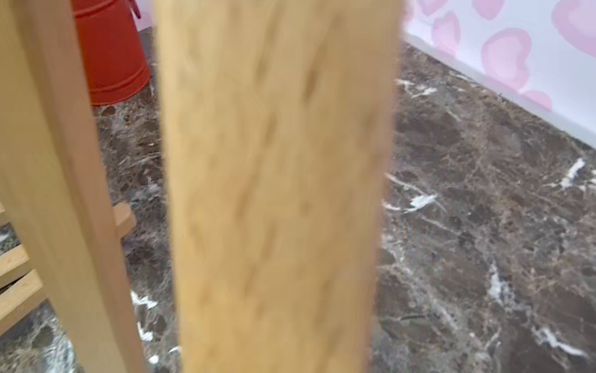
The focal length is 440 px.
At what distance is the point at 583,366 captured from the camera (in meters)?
0.285

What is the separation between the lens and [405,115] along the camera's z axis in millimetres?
449

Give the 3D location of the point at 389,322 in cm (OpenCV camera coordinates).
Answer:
(6.2, 8.8, 30.6)

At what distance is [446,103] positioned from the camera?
0.459 meters

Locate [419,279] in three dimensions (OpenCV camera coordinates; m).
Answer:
(0.087, 0.064, 0.328)

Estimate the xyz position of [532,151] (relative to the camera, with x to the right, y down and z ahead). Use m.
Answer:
(0.205, -0.028, 0.411)

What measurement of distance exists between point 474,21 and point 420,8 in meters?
0.075

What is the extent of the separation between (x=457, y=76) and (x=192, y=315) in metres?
0.488

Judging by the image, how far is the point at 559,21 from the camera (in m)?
0.432

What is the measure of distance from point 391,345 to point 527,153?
21.9 cm

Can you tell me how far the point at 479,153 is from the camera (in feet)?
1.349

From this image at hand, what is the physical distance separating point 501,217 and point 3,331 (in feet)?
1.250

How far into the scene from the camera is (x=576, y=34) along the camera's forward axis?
42.5cm

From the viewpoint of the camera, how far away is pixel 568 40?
432 millimetres

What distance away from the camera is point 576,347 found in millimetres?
293

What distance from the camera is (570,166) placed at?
39.8 cm

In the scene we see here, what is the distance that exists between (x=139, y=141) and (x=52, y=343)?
0.204 m

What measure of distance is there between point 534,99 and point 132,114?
410 millimetres
